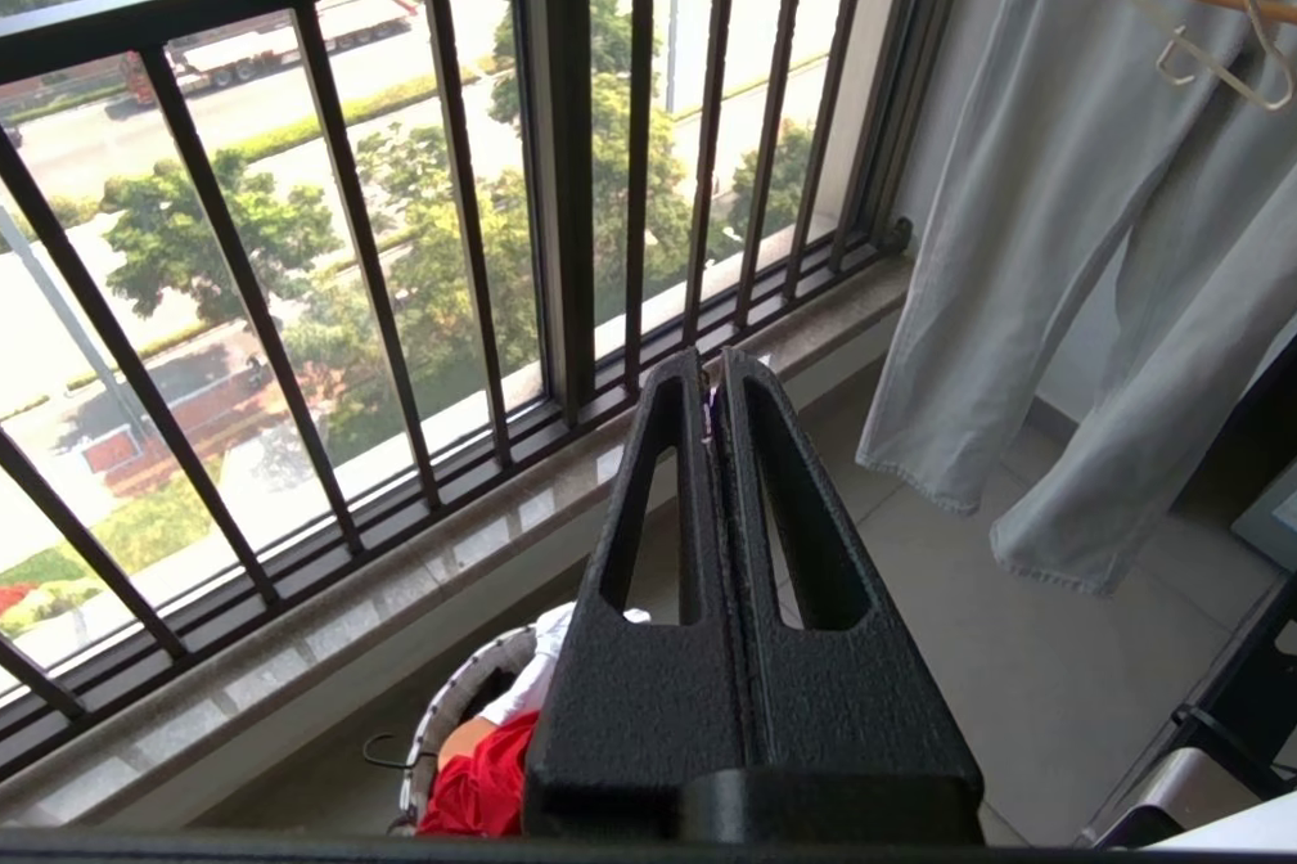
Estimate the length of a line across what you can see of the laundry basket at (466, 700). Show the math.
True span ≈ 25.6 cm
Edge pixels: (400, 799), (515, 629)
Apparent span = √((515 − 400)² + (799 − 629)²) = 205 px
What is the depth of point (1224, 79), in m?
0.711
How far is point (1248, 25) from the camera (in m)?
0.709
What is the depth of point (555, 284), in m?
1.234
